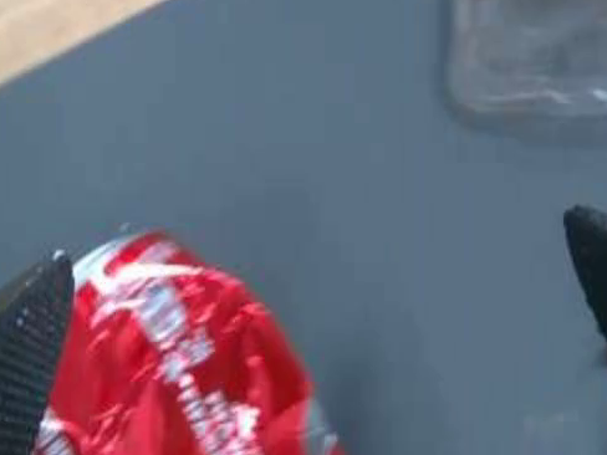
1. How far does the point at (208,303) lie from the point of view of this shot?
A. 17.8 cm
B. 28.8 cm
A. 17.8 cm
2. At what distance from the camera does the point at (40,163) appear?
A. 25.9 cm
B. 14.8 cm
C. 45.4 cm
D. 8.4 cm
A. 25.9 cm
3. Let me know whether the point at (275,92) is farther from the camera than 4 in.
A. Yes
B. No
A. Yes
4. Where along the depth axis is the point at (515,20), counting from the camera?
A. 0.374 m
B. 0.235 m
B. 0.235 m
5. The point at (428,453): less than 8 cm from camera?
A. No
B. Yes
A. No
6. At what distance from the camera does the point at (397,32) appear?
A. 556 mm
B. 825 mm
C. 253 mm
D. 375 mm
C. 253 mm
